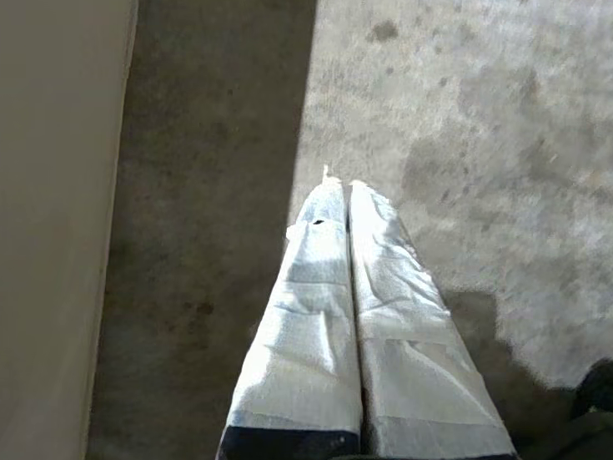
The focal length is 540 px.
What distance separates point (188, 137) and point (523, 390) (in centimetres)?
43.7

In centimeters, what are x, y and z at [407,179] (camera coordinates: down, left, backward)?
(-5.1, -10.2, -54.8)

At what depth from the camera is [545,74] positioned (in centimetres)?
54.0

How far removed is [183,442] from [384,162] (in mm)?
362

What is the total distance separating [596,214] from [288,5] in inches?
14.84

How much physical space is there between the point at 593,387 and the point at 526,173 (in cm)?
23.1

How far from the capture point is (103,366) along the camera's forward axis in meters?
0.557

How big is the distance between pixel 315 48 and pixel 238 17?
0.082m

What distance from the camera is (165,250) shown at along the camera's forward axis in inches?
21.62

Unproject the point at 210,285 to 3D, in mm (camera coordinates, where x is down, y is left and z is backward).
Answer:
(58, 99, -554)

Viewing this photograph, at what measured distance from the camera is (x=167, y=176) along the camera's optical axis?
21.34 inches

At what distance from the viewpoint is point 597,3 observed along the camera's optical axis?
0.534 m

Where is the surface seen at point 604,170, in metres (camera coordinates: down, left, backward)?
(-0.060, -0.302, -0.550)

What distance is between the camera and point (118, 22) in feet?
1.061

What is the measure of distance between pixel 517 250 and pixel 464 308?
0.262 ft

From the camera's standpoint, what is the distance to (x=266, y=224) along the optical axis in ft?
1.802

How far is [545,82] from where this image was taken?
54.1 centimetres

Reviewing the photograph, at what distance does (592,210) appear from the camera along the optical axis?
0.554 m
